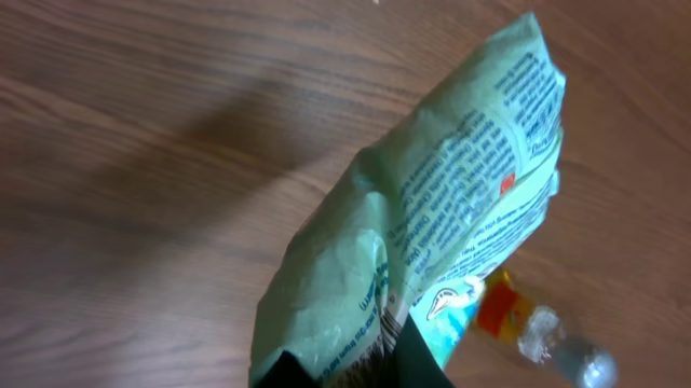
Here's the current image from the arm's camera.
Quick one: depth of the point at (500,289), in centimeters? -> about 29.6 cm
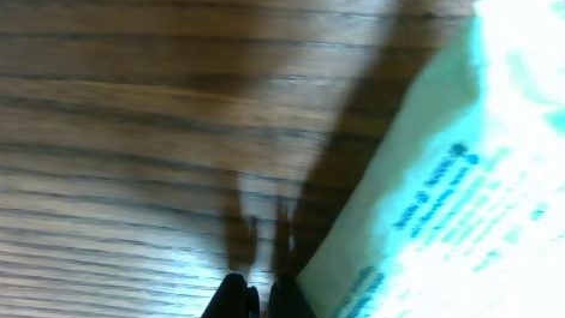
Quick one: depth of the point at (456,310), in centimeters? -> about 9.4 cm
